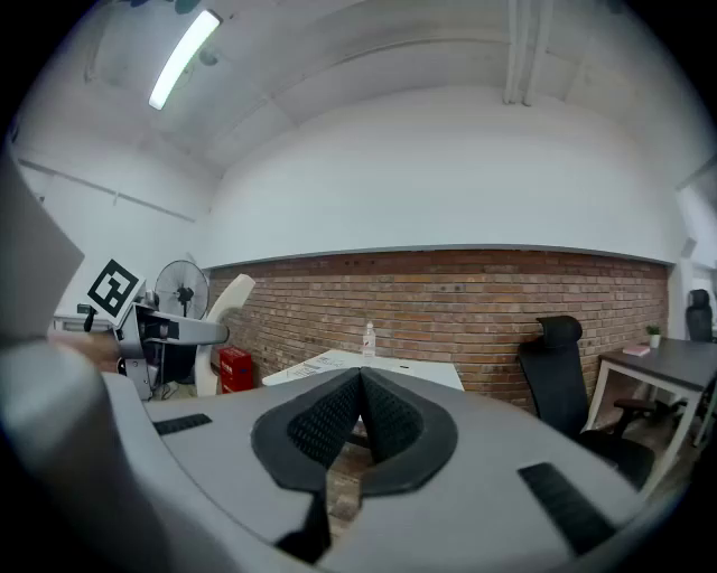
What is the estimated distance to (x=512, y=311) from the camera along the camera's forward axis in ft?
2.582

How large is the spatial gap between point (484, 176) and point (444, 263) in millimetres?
612

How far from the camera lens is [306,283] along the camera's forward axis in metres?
1.348

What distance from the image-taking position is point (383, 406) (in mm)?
80

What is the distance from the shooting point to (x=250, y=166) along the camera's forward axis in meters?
1.804

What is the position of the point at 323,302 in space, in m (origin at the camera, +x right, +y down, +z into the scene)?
(-0.278, 0.132, 1.265)

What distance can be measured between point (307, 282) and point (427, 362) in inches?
41.39

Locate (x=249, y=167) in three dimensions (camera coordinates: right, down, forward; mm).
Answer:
(-1525, -1634, 1811)

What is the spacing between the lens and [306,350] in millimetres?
1276

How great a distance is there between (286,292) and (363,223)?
90.1 cm

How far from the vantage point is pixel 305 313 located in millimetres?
1319

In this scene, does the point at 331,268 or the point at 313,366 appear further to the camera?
the point at 331,268

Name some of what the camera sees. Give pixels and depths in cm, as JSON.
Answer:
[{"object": "handset", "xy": [230, 296], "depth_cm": 21.1}]

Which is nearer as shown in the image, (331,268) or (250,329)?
(331,268)

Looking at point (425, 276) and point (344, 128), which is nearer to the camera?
point (425, 276)

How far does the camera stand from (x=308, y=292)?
1327 mm

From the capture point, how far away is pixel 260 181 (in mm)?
1608

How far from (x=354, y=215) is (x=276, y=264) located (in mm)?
919
